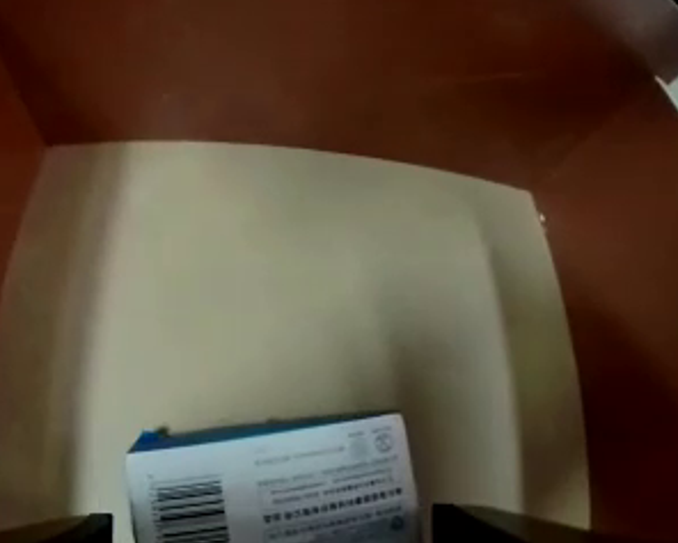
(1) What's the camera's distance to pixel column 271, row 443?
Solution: around 9.2cm
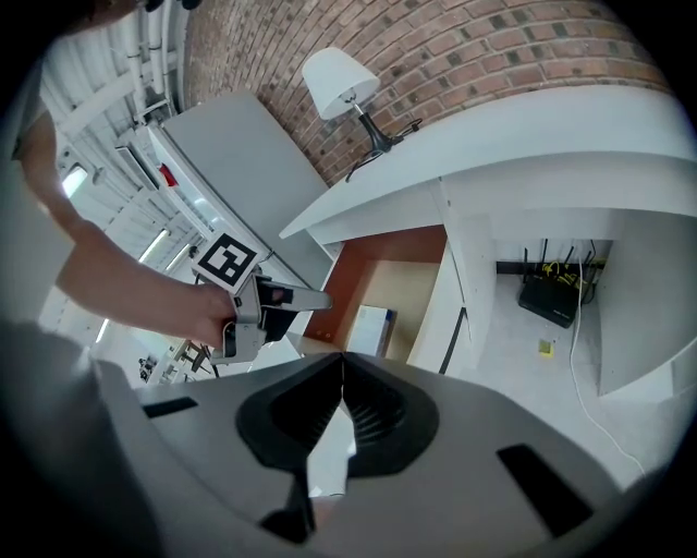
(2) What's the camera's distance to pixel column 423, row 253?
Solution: around 33.4cm
